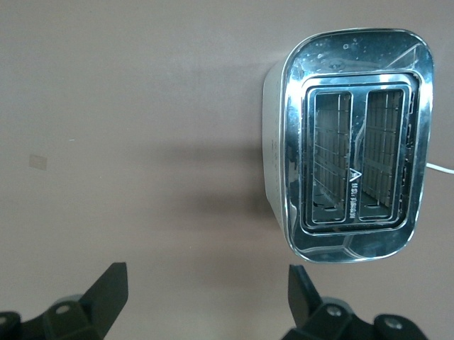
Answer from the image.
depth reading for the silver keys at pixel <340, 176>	not in the image
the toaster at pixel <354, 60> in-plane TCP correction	0.13 m to the right, then 0.15 m up
